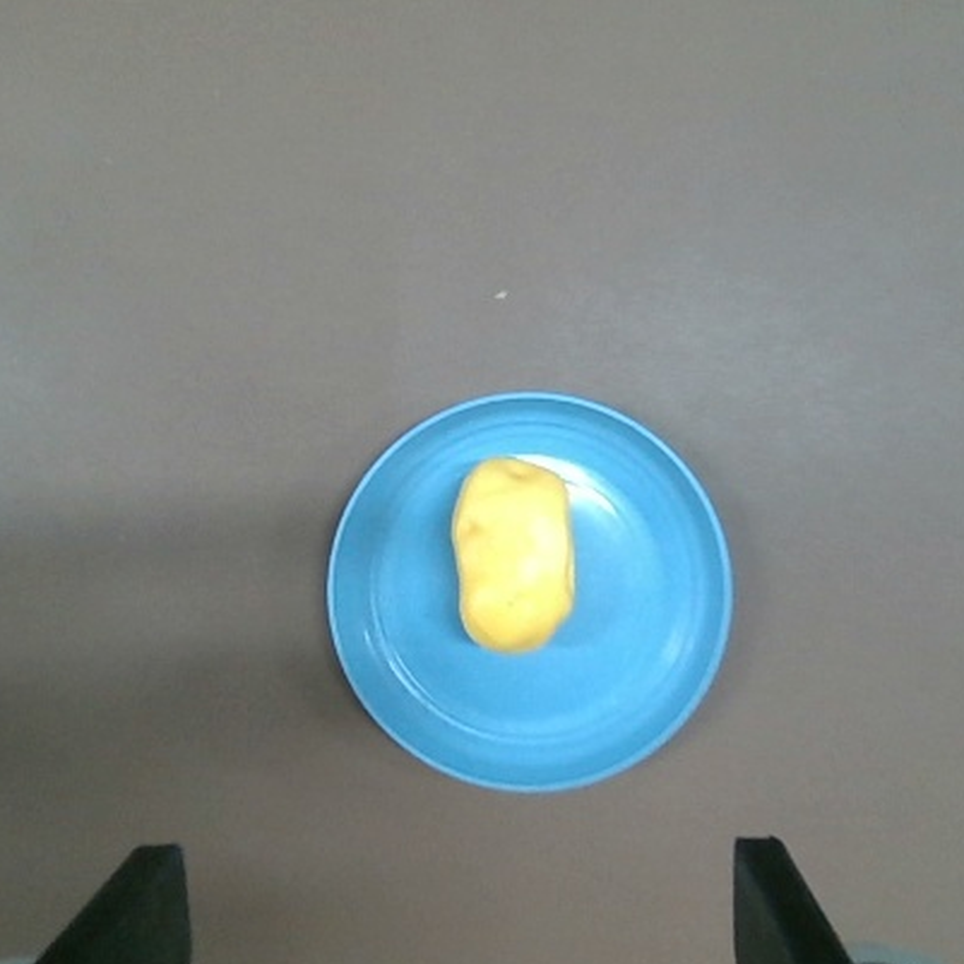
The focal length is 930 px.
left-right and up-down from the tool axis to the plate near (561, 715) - Right: 3.3 cm, then down: 7.2 cm.
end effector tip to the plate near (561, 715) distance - 30.7 cm.
